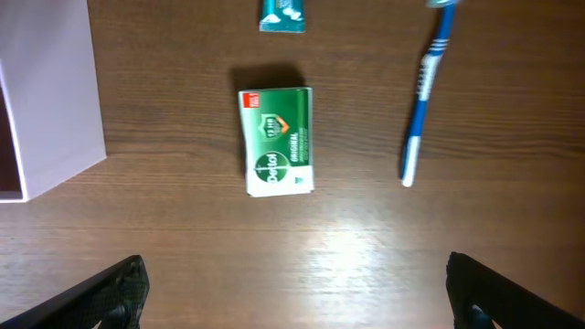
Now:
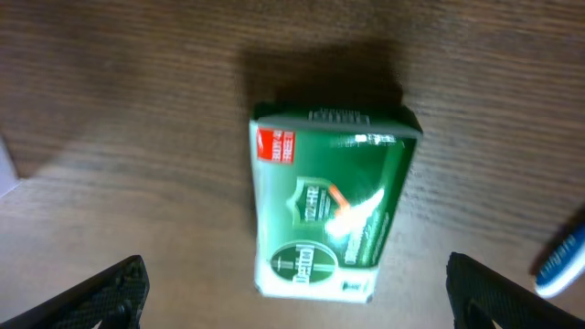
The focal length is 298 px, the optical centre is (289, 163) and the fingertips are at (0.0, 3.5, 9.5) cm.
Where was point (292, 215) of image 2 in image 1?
[262, 135]
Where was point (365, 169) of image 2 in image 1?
[290, 107]
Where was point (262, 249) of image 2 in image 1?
[249, 162]
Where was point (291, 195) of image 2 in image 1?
[260, 123]
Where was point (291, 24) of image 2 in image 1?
[250, 56]
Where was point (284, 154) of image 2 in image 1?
[255, 103]
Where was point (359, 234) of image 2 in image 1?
[295, 142]
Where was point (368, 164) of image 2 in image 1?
[291, 104]
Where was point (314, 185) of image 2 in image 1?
[270, 118]
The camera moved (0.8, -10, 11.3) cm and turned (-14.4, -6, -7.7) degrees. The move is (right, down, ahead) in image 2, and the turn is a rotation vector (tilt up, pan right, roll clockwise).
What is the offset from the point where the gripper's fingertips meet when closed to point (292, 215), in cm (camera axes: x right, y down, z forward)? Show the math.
In image 1: (262, 135)
Lens distortion: small
With the camera's turn undone = (262, 135) rotated by (14.4, 6, 7.7) degrees = (302, 55)
Disparity in y = 55 - 215 = -160 px
Pixels from centre = 55 - 163 = -108 px
Depth = (focal length * move down - pixels from centre * move ahead) / disparity = (298 * (-10) - (-108) * 11.3) / (-160) = (-2980 - (-1220.4)) / (-160) = -1759.6 / (-160) = 11.0 cm
Right of the camera = (x - centre x) * depth / focal length = (292 - 289) * 11.0 / 298 = 0.1 cm
Down from the camera = (y - centre y) * depth / focal length = (215 - 163) * 11.0 / 298 = 1.9 cm
Offset = (right, down, depth) - fingertips = (0.1, 1.9, 11.0) - (0.0, 3.5, 9.5) = (0.1, -1.6, 1.5) cm
Is that point where the fingertips would close? no
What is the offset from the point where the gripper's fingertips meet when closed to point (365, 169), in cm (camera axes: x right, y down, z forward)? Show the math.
In image 1: (290, 107)
Lens distortion: small
With the camera's turn undone = (290, 107) rotated by (14.4, 6, 7.7) degrees = (336, 26)
Disparity in y = 26 - 169 = -143 px
Pixels from centre = 26 - 163 = -137 px
Depth = (focal length * move down - pixels from centre * move ahead) / disparity = (298 * (-10) - (-137) * 11.3) / (-143) = (-2980 - (-1548.1)) / (-143) = -1431.9 / (-143) = 10.0 cm
Right of the camera = (x - centre x) * depth / focal length = (365 - 289) * 10.0 / 298 = 2.6 cm
Down from the camera = (y - centre y) * depth / focal length = (169 - 163) * 10.0 / 298 = 0.2 cm
Offset = (right, down, depth) - fingertips = (2.6, 0.2, 10.0) - (0.0, 3.5, 9.5) = (2.6, -3.3, 0.5) cm
Is that point where the fingertips would close? no
